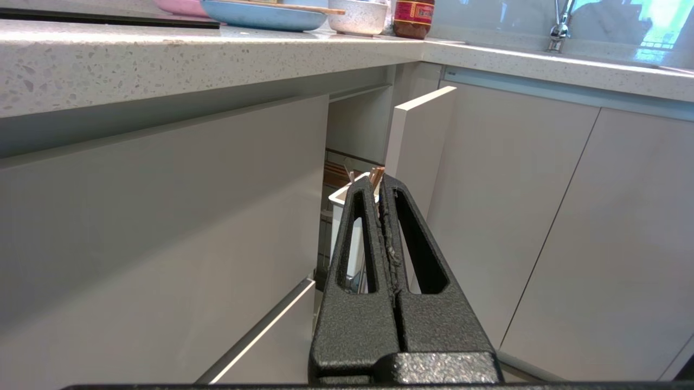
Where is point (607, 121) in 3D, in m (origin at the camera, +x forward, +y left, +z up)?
(0.665, -0.501, 0.154)

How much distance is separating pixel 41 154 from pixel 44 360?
0.166m

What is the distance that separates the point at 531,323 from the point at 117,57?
3.284 ft

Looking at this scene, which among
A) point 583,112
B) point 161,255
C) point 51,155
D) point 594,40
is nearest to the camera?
point 51,155

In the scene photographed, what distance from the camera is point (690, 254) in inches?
26.75

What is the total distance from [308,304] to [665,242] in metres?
0.719

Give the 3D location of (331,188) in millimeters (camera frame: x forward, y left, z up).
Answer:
(746, 32, 28)

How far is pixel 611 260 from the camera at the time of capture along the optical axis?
2.458 ft

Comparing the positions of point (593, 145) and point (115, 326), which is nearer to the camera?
point (115, 326)

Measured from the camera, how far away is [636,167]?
0.671 metres

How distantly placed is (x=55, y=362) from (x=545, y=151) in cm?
83.0

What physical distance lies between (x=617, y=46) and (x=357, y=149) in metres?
0.884

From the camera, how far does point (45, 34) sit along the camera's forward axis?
0.675 feet

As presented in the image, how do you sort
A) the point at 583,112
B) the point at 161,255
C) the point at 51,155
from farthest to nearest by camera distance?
the point at 583,112 > the point at 161,255 > the point at 51,155

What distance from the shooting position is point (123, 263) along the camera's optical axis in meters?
0.308

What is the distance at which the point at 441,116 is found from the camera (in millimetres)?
672

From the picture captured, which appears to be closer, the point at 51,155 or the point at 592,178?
the point at 51,155

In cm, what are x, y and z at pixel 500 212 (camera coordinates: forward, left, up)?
(82.6, -36.4, -2.6)

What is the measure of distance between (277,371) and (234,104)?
0.493 m

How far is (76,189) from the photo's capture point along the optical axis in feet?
0.836

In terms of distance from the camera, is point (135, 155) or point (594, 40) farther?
point (594, 40)

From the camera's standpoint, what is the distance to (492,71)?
2.339 feet

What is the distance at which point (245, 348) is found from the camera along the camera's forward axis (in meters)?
0.526
